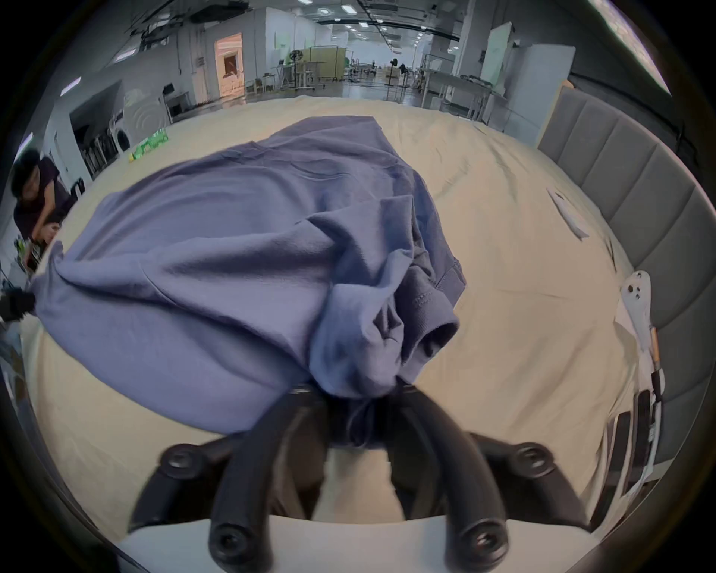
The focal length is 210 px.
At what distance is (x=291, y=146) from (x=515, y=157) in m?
0.506

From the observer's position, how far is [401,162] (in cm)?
21.5

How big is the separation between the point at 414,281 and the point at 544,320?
133 millimetres

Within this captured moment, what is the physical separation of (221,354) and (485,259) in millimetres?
206

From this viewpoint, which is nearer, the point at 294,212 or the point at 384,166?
the point at 294,212

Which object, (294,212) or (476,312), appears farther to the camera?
(294,212)

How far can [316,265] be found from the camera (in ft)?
0.408

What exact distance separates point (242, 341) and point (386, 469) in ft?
0.347

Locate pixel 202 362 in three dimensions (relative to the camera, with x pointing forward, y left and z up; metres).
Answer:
(0.098, 0.092, -0.045)

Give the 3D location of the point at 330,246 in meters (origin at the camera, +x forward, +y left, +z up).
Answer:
(0.121, 0.016, 0.023)

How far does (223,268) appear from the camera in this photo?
0.381 feet

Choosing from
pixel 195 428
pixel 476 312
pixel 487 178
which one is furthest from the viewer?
pixel 487 178

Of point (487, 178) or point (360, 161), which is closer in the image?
point (360, 161)

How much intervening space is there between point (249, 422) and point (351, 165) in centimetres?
23.5

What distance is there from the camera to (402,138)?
0.976 feet

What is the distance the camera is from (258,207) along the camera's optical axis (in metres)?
0.166

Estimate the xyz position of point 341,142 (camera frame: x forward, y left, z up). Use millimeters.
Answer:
(220, 21, 177)

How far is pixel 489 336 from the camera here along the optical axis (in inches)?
4.90

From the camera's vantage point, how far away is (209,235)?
0.492 ft

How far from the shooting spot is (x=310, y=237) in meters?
0.118

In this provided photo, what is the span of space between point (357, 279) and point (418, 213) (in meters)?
0.098

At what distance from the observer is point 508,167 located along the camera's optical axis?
299 millimetres

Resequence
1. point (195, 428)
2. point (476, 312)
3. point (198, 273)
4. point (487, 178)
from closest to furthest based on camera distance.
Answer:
point (195, 428), point (198, 273), point (476, 312), point (487, 178)
